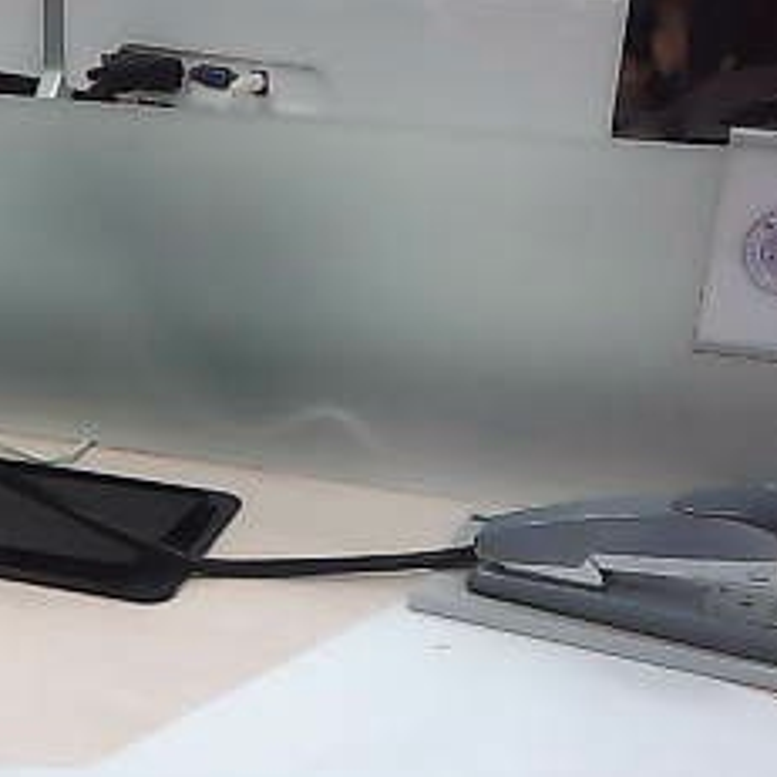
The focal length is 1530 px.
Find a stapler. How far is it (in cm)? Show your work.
Location: (681, 570)
Endpoints: (651, 633), (683, 495)
Span in pixels = √((683 − 651)² + (633 − 495)²) = 142 px
Actual span ≈ 5.2 cm
Depth = focal length × actual span / span in pixels = 1530 × 5.2 / 142 = 56.0 cm
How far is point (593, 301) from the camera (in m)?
0.646
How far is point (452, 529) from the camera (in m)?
0.670
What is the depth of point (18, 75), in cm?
91.2
